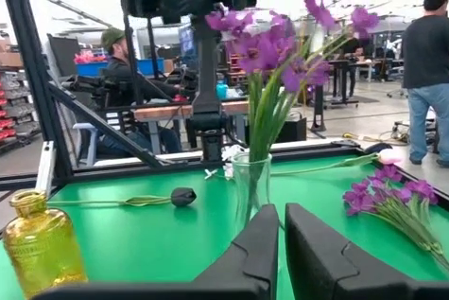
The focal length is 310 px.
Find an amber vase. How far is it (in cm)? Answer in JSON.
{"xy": [40, 239], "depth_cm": 30.4}
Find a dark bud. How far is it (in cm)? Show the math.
Position in the image: (182, 194)
Edges: (171, 197), (196, 197)
Span in the image = 196 - 171 = 25 px
Actual span ≈ 4.4 cm
Depth = focal length · actual span / span in the image = 310 · 4.4 / 25 = 54.6 cm
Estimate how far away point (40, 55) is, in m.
0.65
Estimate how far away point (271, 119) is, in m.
0.31
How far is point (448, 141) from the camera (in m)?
2.82
